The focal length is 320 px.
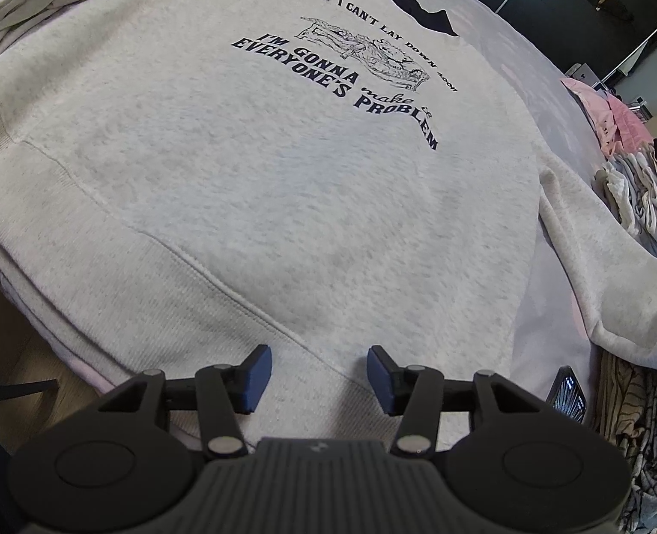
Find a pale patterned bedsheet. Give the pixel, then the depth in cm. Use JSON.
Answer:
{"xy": [536, 330], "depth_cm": 25.2}

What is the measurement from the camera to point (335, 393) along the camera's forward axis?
0.450ft

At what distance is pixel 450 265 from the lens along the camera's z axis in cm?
20.2

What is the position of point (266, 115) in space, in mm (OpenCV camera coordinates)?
(-43, -107, 206)

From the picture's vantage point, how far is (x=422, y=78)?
300 mm

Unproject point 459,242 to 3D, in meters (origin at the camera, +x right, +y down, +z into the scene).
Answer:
(0.092, -0.017, 0.211)

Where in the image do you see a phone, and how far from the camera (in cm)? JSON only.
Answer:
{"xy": [568, 394], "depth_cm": 24.0}

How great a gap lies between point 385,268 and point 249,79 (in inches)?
6.90

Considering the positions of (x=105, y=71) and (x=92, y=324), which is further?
(x=105, y=71)

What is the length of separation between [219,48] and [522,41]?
1.347 metres

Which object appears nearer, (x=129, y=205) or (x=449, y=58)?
(x=129, y=205)

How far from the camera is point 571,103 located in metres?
0.755

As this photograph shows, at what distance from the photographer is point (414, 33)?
345mm

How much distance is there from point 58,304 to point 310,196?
0.153 m

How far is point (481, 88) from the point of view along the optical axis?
1.117 ft

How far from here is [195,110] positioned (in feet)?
0.614

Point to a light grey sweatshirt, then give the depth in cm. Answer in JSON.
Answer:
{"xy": [282, 180], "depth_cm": 18.6}

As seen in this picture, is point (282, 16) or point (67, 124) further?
point (282, 16)

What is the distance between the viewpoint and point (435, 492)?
0.042m

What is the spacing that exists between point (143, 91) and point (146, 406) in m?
0.218
